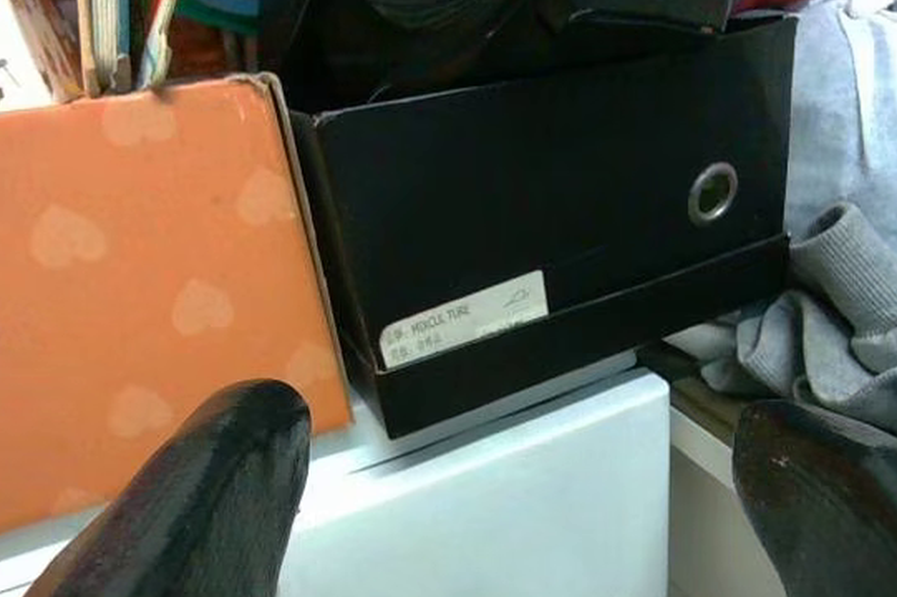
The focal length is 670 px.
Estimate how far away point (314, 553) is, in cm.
28.4
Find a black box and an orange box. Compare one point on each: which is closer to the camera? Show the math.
Black box: pixel (629, 181), depth ≈ 25.9 cm
Orange box: pixel (131, 264), depth ≈ 22.3 cm
Compare the depths: 22.3 < 25.9
Closer: orange box
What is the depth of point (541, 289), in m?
0.27
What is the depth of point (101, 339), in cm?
22.9
